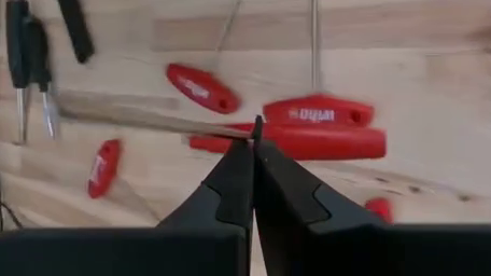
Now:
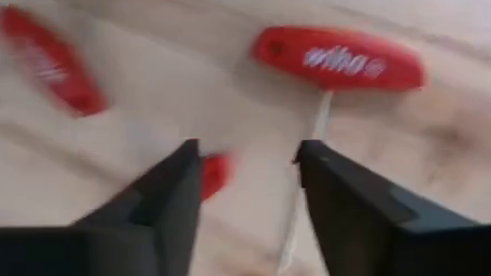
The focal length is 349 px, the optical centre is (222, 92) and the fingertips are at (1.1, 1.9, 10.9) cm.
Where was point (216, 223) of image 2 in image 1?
[350, 166]
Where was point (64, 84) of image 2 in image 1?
[209, 97]
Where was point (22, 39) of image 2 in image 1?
[180, 79]
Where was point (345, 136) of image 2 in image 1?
[404, 64]
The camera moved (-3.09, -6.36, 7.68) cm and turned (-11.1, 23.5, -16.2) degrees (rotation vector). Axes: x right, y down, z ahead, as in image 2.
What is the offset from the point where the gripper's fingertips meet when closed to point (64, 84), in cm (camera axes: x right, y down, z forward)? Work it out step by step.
Same point in image 1: (209, 97)
Lens distortion: small
With the camera's turn undone = (209, 97) rotated by (11.1, -23.5, 16.2) degrees = (64, -1)
Disparity in y = -1 - 84 = -85 px
Pixels from centre = -1 - 92 = -93 px
Depth = (focal length × move down - pixels from centre × move ahead) / disparity = (349 × (-6.36) - (-93) × 7.68) / (-85) = (-2219.64 - (-714.24)) / (-85) = -1505.4 / (-85) = 17.7 cm
Right of the camera = (x - centre x) × depth / focal length = (64 - 222) × 17.7 / 349 = -8.0 cm
Down from the camera = (y - centre y) × depth / focal length = (84 - 92) × 17.7 / 349 = -0.4 cm
From the fingertips = (right, down, depth) - fingertips = (-8.0, -0.4, 17.7) - (1.1, 1.9, 10.9) = (-9.1, -2.3, 6.8) cm
Between the fingers? no
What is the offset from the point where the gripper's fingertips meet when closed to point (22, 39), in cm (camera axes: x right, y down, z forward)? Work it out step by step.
Same point in image 1: (180, 79)
Lens distortion: small
With the camera's turn undone = (180, 79) rotated by (11.1, -23.5, 16.2) degrees = (33, -34)
Disparity in y = -34 - 39 = -73 px
Pixels from centre = -34 - 92 = -126 px
Depth = (focal length × move down - pixels from centre × move ahead) / disparity = (349 × (-6.36) - (-126) × 7.68) / (-73) = (-2219.64 - (-967.68)) / (-73) = -1251.96 / (-73) = 17.2 cm
Right of the camera = (x - centre x) × depth / focal length = (22 - 222) × 17.2 / 349 = -9.9 cm
Down from the camera = (y - centre y) × depth / focal length = (39 - 92) × 17.2 / 349 = -2.6 cm
From the fingertips = (right, down, depth) - fingertips = (-9.9, -2.6, 17.2) - (1.1, 1.9, 10.9) = (-11.0, -4.5, 6.3) cm
Between the fingers? no
